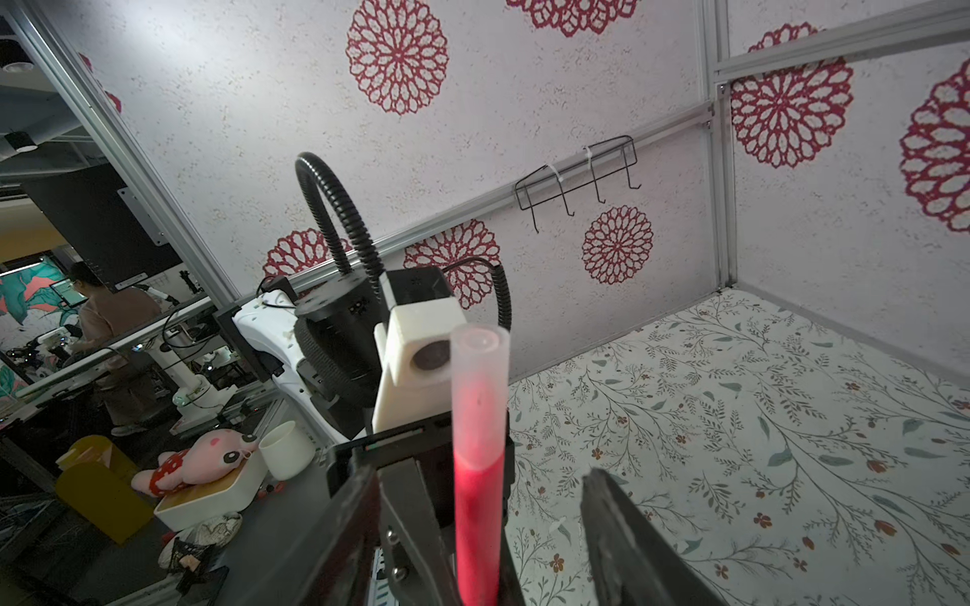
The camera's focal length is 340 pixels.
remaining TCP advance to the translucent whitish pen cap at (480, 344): 0.5 in
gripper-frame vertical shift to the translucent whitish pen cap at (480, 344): up: 1.5 in
